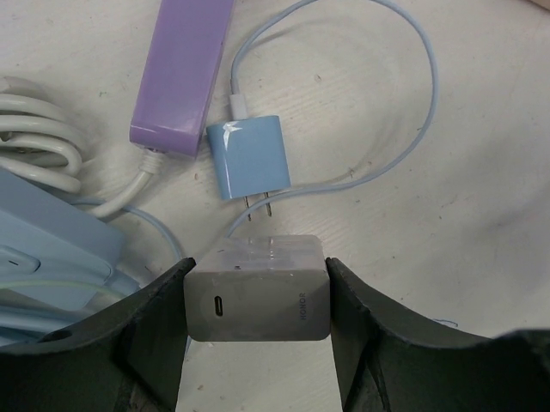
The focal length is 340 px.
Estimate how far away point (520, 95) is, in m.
0.252
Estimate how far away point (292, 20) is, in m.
0.212
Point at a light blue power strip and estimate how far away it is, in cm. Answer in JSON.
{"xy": [51, 244], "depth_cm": 14.8}
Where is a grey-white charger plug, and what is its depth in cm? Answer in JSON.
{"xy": [258, 301], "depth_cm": 12.2}
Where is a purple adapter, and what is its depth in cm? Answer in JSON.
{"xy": [180, 72], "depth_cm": 15.3}
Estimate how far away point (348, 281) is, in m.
0.113
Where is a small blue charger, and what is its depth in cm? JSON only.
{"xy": [249, 159], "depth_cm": 18.4}
